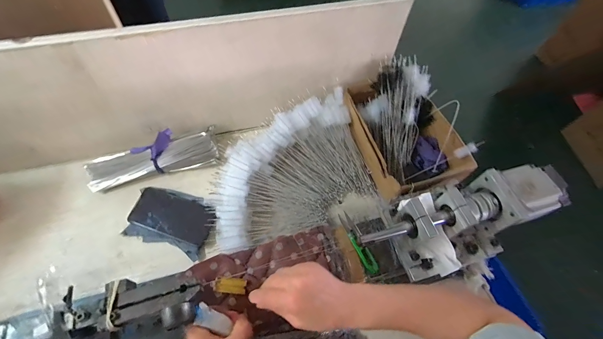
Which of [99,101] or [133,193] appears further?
[133,193]

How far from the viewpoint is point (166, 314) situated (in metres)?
0.335

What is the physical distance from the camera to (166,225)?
1.785 feet

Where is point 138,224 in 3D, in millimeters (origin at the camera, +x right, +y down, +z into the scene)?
(-321, 108, 546)

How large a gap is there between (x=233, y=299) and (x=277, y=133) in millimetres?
336

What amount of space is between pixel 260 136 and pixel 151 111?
225mm

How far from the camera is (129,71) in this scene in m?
0.492

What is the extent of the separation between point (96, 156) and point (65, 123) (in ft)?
0.305

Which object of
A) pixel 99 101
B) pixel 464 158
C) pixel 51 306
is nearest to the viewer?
pixel 51 306

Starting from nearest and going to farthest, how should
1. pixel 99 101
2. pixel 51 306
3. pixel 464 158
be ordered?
1. pixel 51 306
2. pixel 99 101
3. pixel 464 158

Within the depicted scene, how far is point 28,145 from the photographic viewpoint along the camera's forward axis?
552 millimetres

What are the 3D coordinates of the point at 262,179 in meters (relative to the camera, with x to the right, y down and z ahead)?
(-0.080, 0.019, 0.567)

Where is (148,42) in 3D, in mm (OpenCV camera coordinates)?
(-258, -214, 466)

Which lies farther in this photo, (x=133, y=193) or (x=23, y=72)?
(x=133, y=193)

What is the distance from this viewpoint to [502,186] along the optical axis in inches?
16.85

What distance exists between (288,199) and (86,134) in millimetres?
432

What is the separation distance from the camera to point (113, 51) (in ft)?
1.493

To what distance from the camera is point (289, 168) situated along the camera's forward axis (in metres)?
0.592

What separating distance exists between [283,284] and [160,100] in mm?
440

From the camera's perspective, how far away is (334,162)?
24.33 inches

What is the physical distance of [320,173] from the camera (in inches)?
24.01

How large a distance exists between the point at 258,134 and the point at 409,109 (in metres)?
0.341

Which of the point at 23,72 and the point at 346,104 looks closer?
the point at 23,72
